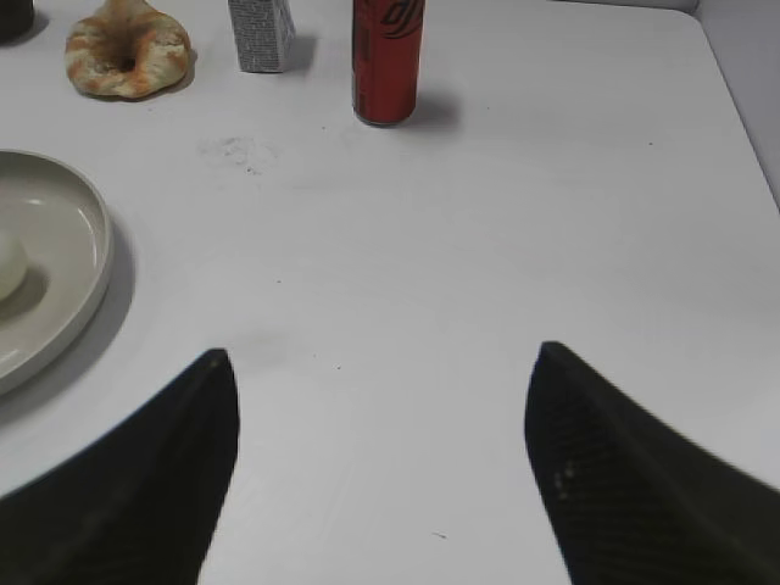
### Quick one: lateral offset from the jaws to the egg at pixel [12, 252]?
About 8.7 inches to the left, I think.

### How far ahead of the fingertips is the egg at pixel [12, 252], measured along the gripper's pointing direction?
9.5 inches along the approach axis.

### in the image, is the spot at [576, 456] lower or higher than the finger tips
The spot at [576, 456] is lower in the image.

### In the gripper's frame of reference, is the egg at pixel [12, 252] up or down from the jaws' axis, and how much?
It's 2.6 inches down in the gripper's frame.

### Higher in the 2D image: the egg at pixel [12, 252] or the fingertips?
The egg at pixel [12, 252] is higher in the 2D image.

